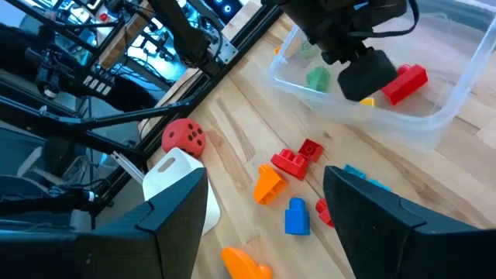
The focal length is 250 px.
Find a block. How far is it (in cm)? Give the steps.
Location: (297, 217)
Endpoints: (297, 198), (297, 234)
Size in the image = 234 - 198 = 36 px
Real size ≈ 5.9 cm
Depth = focal length * real size / size in the image = 250 * 5.9 / 36 = 41.0 cm
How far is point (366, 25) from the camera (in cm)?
31.1
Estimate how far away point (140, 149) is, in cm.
80.5
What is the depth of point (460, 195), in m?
0.325
